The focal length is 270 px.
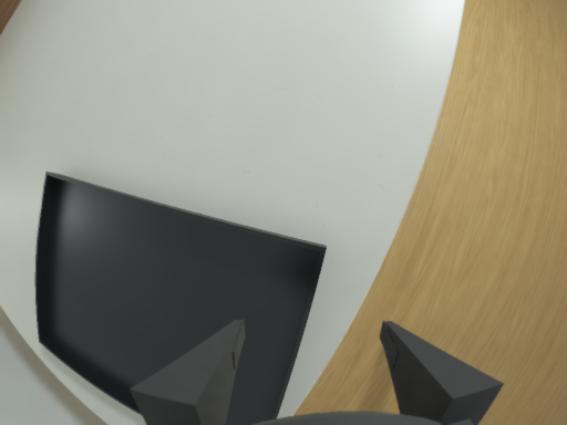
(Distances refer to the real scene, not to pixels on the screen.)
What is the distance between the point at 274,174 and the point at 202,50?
5.77 inches

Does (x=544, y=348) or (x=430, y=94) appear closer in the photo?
(x=430, y=94)

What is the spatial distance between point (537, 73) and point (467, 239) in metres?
0.995

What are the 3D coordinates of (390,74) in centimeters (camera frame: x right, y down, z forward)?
(9.1, -11.7, 20.0)

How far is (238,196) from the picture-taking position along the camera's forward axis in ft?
0.705

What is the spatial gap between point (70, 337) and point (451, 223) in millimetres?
1114

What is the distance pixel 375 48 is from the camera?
202 mm

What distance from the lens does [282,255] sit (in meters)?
0.206

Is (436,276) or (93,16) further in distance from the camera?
(436,276)

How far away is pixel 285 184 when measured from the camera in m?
0.210

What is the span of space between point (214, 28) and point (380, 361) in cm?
112.7

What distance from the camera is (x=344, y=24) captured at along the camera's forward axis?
0.207m

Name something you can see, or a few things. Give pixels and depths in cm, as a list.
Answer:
- tray [167,291]: 21.9 cm

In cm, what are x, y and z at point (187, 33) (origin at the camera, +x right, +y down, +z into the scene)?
(-9.9, -18.4, 22.9)

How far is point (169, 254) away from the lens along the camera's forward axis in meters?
0.219

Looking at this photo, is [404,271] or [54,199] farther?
[404,271]

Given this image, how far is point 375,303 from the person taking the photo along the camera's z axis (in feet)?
3.053

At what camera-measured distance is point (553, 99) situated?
81.3cm
